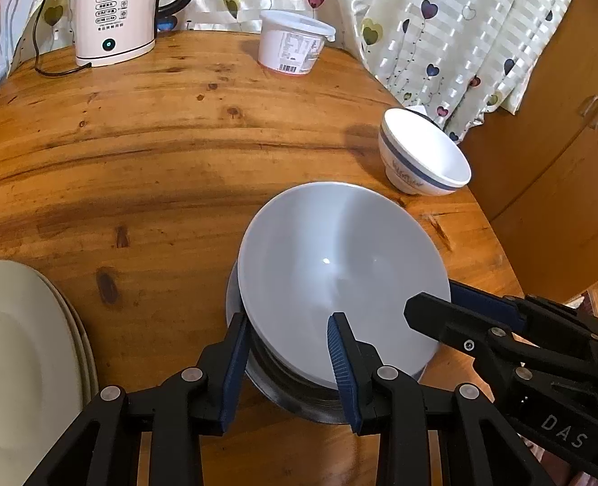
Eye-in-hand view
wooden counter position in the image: (x=154, y=164)
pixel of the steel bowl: (x=289, y=392)
